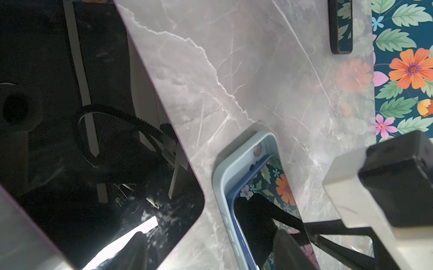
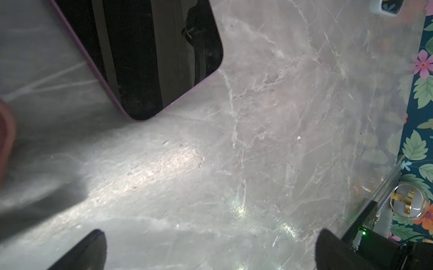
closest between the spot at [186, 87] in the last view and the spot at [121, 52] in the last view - the spot at [121, 52] in the last view
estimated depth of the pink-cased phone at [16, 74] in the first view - 0.075 metres
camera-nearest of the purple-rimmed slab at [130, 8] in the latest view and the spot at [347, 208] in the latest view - the purple-rimmed slab at [130, 8] in the latest view
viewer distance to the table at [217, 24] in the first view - 0.154 metres
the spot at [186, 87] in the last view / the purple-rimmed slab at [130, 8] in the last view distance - 0.047 metres
